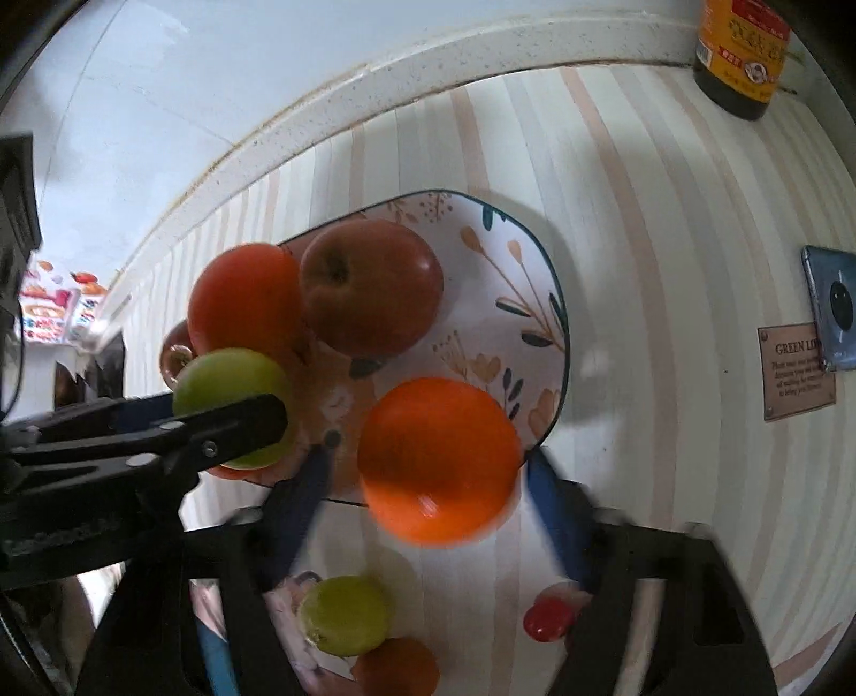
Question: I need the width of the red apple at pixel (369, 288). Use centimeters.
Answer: 6.1cm.

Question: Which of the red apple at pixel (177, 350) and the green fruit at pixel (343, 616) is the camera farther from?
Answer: The red apple.

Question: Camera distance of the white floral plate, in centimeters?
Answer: 15.1cm.

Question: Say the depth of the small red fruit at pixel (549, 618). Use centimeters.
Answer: 12.2cm.

